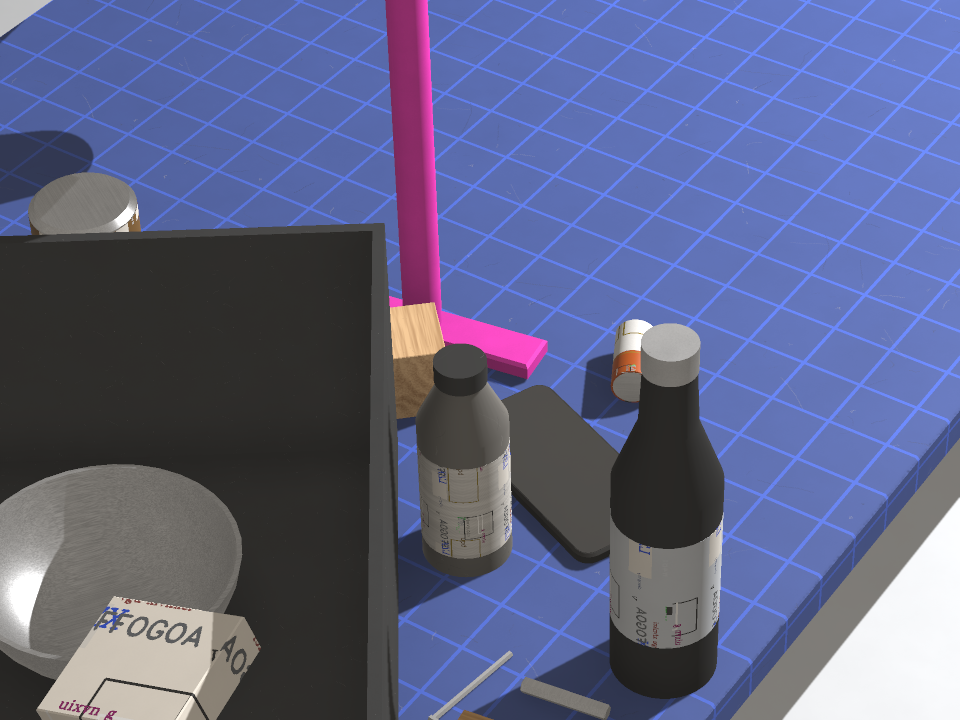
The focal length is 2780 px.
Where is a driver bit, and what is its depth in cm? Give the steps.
Location: (565, 698)
Edge pixels: (521, 683), (609, 713)
Size in the image = √((609 − 521)² + (713 − 683)²) = 93 px
Actual size ≈ 5.2 cm
Distance = focal length × actual size ÷ size in the image = 2780 × 5.2 ÷ 93 = 155.4 cm
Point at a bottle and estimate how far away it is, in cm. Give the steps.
Location: (464, 467)
Edge pixels: (418, 462), (509, 458)
Size in the image = √((509 − 418)² + (462 − 458)²) = 91 px
Actual size ≈ 5.1 cm
Distance = focal length × actual size ÷ size in the image = 2780 × 5.1 ÷ 91 = 155.8 cm
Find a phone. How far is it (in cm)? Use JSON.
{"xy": [561, 471], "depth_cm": 165.9}
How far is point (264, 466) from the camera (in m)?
1.677
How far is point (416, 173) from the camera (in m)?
1.675
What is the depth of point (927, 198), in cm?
186.7
